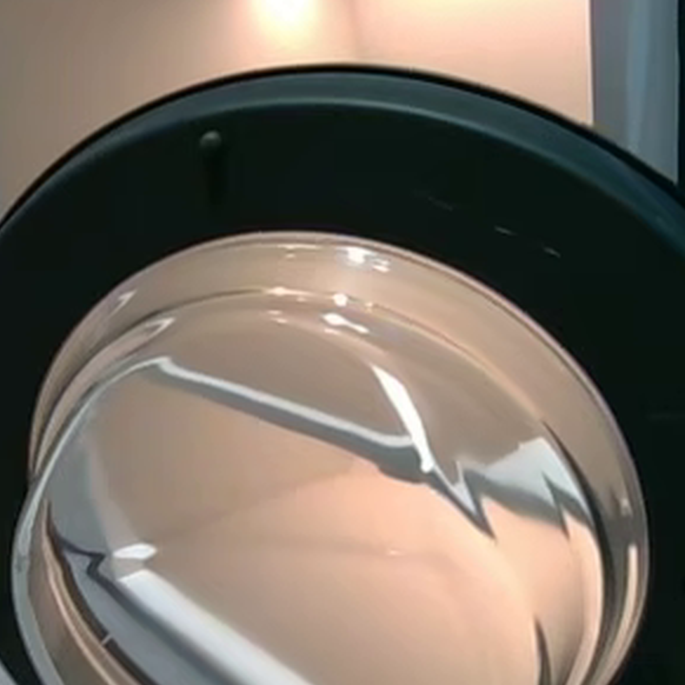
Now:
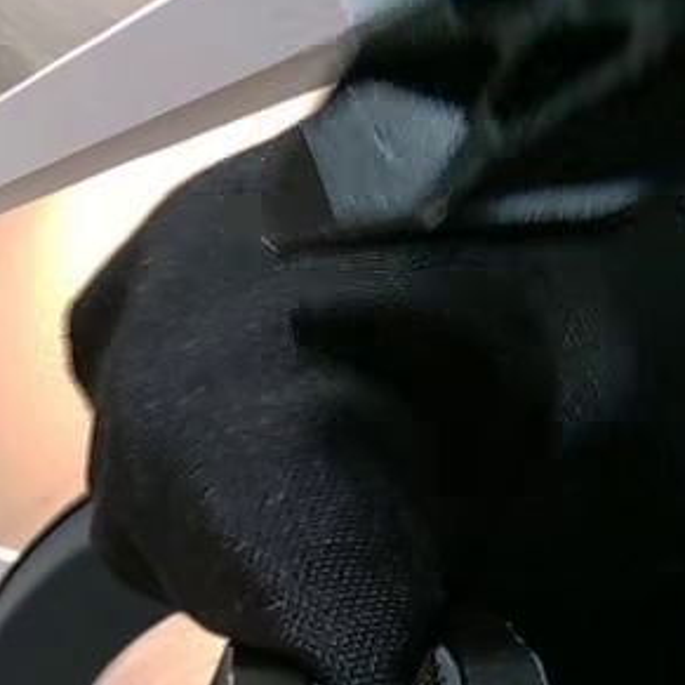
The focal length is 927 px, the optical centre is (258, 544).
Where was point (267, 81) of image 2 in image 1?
out of view
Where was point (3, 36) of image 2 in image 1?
out of view
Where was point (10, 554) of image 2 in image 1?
hidden
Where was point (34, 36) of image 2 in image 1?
out of view
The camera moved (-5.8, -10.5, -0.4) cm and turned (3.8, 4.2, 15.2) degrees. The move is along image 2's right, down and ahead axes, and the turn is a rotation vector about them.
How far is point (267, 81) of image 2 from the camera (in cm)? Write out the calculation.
Same point in image 1: out of view, so can't triangulate
Depth by eye ≈ 35.4 cm
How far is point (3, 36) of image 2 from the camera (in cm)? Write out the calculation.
Same point in image 1: out of view, so can't triangulate
Depth by eye ≈ 117.9 cm
